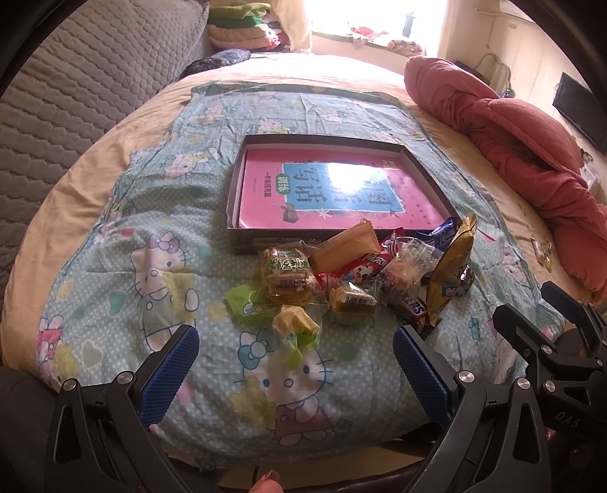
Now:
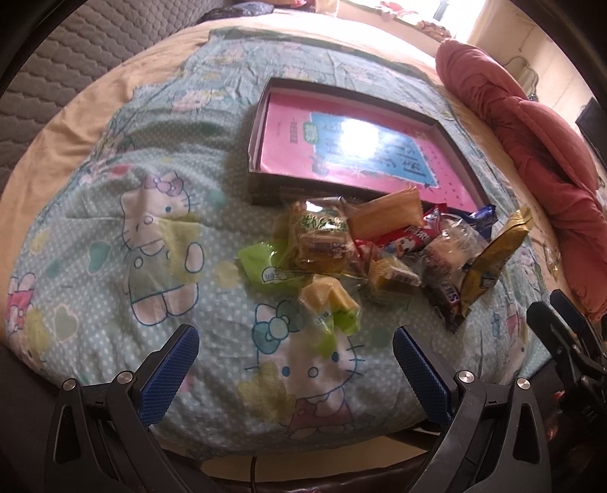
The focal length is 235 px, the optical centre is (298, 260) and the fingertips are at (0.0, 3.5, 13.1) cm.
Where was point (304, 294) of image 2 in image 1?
[275, 321]
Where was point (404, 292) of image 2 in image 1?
[363, 312]
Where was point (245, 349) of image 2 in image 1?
[233, 366]
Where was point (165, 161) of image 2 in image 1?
[164, 223]
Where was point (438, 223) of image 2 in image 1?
[395, 246]
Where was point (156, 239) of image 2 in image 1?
[161, 287]
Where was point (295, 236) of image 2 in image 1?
[265, 277]
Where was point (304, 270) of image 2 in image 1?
[276, 303]
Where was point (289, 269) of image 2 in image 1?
[264, 303]
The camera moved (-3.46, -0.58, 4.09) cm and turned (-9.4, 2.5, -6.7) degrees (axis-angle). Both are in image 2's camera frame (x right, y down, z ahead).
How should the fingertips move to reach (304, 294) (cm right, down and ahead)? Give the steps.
Same point in image 1: (275, 321)
Lens distortion: small
Corrected for the turn = (275, 321) rotated by (9.4, -2.5, 6.7) degrees = (261, 278)
Shift in x = 261 − 304 = -43 px
Pixels from centre = 261 − 298 = -37 px
Depth = (focal length × move right − pixels from centre × move ahead) / shift = (235 × (-3.46) − (-37) × 4.09) / (-43) = (-813.1 − (-151.33)) / (-43) = -661.77 / (-43) = 15.4 cm
Right of the camera = (x − centre x) × depth / focal length = (304 − 298) × 15.4 / 235 = 0.4 cm
Down from the camera = (y − centre y) × depth / focal length = (294 − 260) × 15.4 / 235 = 2.2 cm
From the fingertips = (right, down, depth) − fingertips = (0.4, 2.2, 15.4) − (0.0, 3.5, 13.1) = (0.4, -1.3, 2.3) cm
Between the fingers? no
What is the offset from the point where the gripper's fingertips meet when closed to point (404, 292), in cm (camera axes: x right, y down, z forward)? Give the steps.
Same point in image 1: (363, 312)
Lens distortion: too large to triangulate
Depth by eye ≈ 15.9 cm
Right of the camera ≈ 7.8 cm
Down from the camera ≈ 2.4 cm
From the fingertips = (right, down, depth) − fingertips = (7.8, 2.4, 15.9) − (0.0, 3.5, 13.1) = (7.8, -1.1, 2.8) cm
Between the fingers? no
